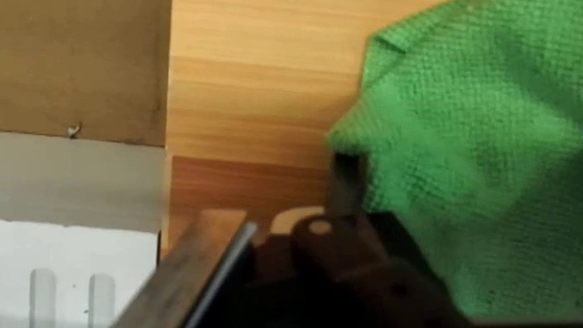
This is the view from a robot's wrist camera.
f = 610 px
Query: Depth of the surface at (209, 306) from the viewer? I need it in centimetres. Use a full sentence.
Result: The surface at (209, 306) lies at roughly 10cm from the camera.
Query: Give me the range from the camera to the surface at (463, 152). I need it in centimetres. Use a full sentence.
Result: Along the camera's viewing axis, the surface at (463, 152) is 16cm out.
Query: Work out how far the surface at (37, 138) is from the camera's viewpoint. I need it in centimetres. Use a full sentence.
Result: Looking through the camera, the surface at (37, 138) is about 31cm away.
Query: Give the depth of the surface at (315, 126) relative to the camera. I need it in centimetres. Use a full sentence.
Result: The depth of the surface at (315, 126) is 18cm.
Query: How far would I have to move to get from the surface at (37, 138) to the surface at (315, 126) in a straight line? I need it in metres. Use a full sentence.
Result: The surface at (315, 126) lies at a distance from the surface at (37, 138) of about 0.18m.
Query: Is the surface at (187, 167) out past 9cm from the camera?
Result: Yes.
